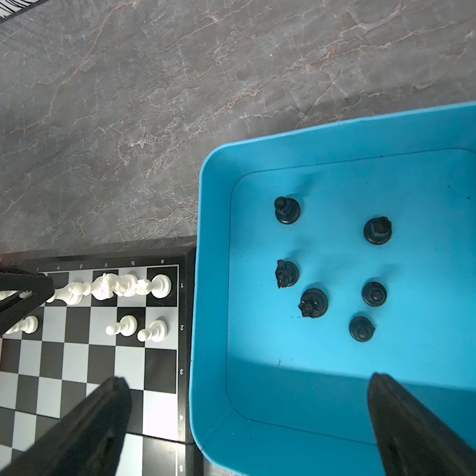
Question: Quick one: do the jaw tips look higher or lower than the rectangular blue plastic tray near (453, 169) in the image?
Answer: The jaw tips are lower in the image.

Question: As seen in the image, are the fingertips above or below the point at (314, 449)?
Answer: The fingertips appear above the point at (314, 449) in the image.

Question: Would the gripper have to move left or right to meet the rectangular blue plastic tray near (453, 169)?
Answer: Hmm, right.

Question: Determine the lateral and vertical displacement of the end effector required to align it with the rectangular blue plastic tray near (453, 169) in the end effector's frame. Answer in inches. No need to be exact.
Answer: It's 5 in right and 2 in up.

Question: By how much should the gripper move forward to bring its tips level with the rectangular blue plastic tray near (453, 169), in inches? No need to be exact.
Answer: Looks like 4 in.

